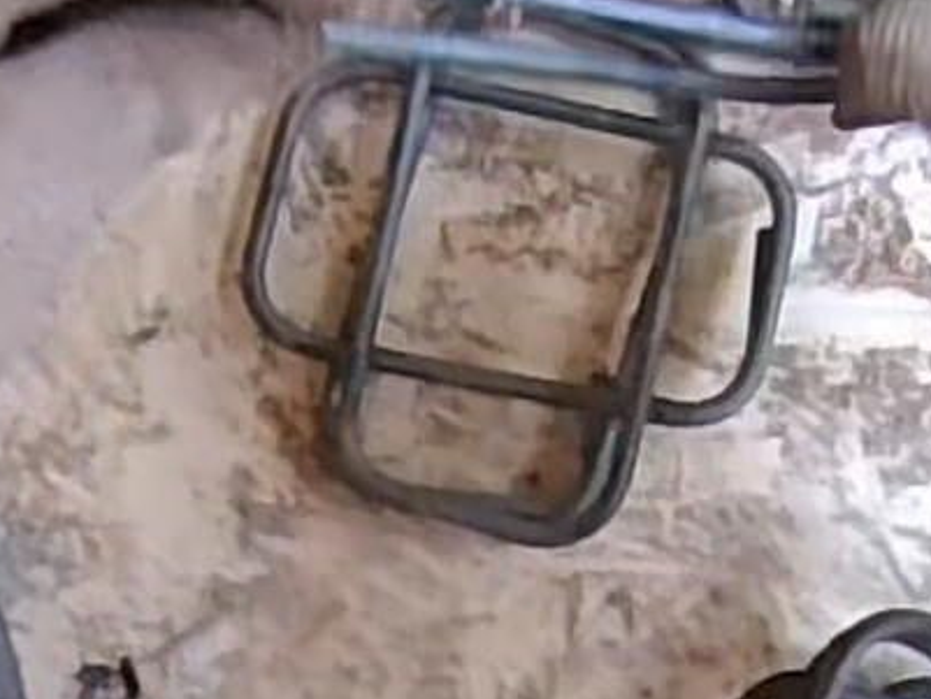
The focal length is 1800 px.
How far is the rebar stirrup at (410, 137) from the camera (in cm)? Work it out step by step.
Opposite edges: (259, 185), (787, 283)
True size ≈ 14.8 cm
Size in pixels = √((787 - 259)² + (283 - 185)²) = 537 px
Distance from the camera = focal length · true size / size in pixels = 1800 · 14.8 / 537 = 49.6 cm
